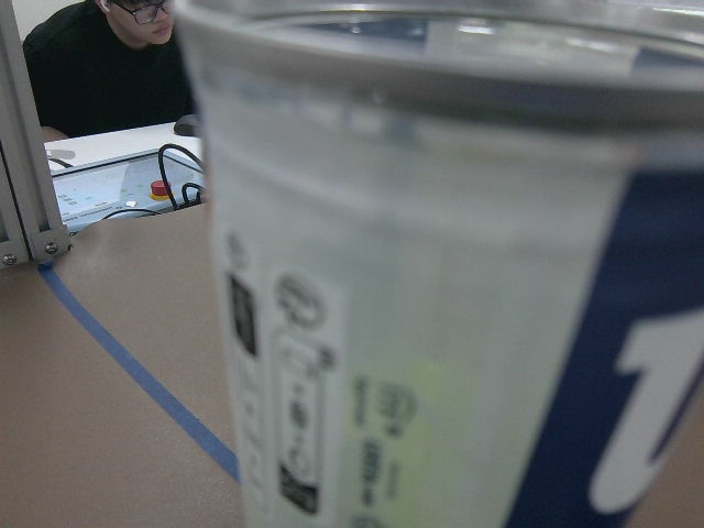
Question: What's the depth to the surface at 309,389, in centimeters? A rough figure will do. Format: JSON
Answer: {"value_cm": 17}

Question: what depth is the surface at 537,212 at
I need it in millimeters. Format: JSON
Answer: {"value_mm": 156}

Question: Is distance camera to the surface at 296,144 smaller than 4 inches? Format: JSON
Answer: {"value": false}

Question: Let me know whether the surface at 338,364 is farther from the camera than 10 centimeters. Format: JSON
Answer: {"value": true}

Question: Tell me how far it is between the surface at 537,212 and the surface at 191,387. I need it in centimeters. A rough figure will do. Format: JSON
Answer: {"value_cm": 25}

